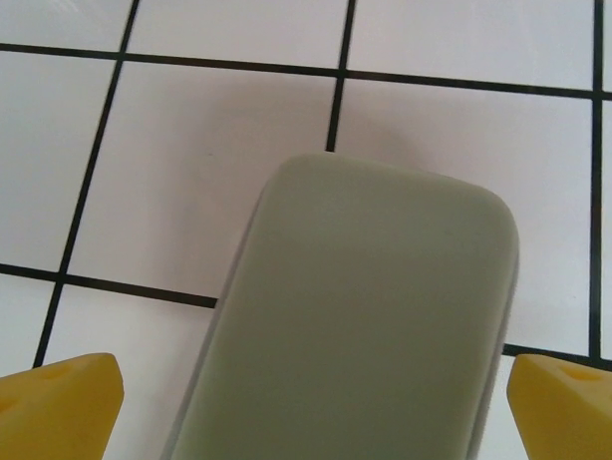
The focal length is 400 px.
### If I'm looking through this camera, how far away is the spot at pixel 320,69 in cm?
16.5

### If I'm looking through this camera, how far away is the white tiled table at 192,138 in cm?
16.4

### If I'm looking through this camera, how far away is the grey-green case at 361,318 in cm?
9.1

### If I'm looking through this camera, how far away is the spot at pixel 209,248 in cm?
15.4

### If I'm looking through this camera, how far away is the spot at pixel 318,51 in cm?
16.6

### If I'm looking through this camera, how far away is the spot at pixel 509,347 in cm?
13.5

